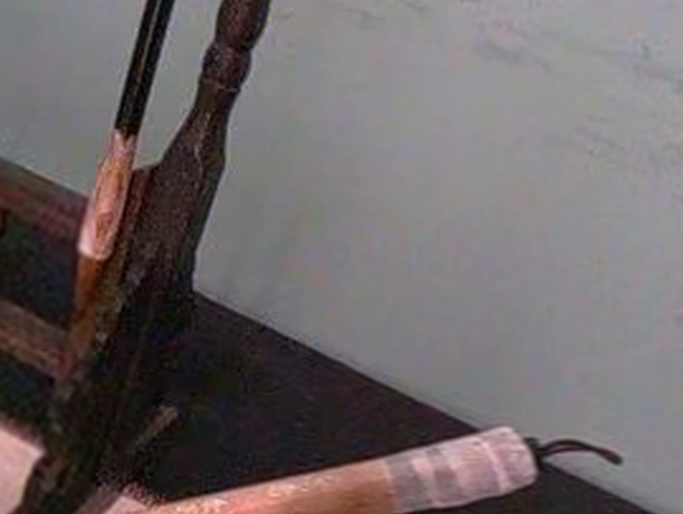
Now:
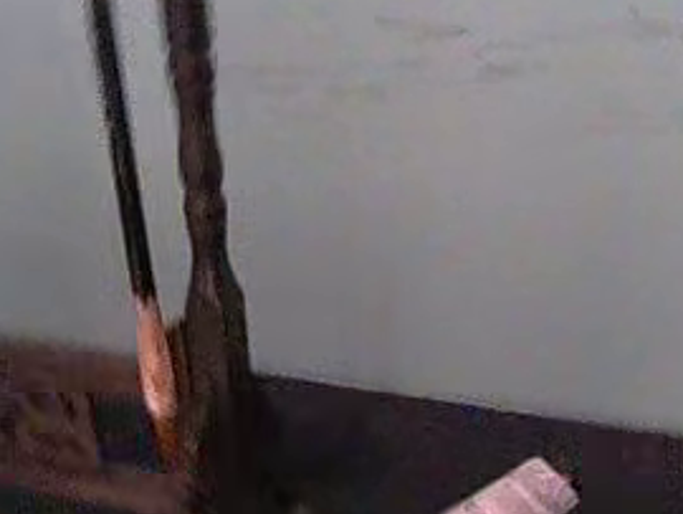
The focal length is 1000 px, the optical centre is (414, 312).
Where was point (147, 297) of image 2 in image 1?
[128, 133]
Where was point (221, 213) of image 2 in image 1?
[240, 77]
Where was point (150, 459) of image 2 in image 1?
[48, 306]
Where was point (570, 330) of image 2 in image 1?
[465, 321]
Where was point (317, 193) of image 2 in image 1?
[267, 101]
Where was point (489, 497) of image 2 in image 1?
[454, 450]
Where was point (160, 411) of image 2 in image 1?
[91, 257]
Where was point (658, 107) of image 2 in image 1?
[632, 142]
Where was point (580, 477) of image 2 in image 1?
hidden
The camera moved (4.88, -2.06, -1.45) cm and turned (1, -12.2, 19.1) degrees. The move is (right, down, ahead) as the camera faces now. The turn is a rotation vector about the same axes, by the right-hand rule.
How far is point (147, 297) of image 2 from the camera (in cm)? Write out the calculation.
Same point in image 1: (128, 133)
Lens distortion: small
Corrected for the turn = (128, 133) rotated by (-1, 12.2, -19.1) degrees = (307, 222)
Disparity in x = 307 − 147 = 160 px
Pixels from centre = 307 − 414 = -107 px
Depth = (focal length × move right − pixels from centre × move ahead) ÷ disparity = (1000 × 4.88 − (-107) × (-1.45)) ÷ 160 = (4880 − 155.15) ÷ 160 = 4724.85 ÷ 160 = 29.5 cm
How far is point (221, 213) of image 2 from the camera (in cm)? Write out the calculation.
Same point in image 1: (240, 77)
Lens distortion: small
Corrected for the turn = (240, 77) rotated by (-1, 12.2, -19.1) degrees = (388, 133)
Disparity in x = 388 − 221 = 167 px
Pixels from centre = 388 − 414 = -26 px
Depth = (focal length × move right − pixels from centre × move ahead) ÷ disparity = (1000 × 4.88 − (-26) × (-1.45)) ÷ 167 = (4880 − 37.7) ÷ 167 = 4842.3 ÷ 167 = 29.0 cm
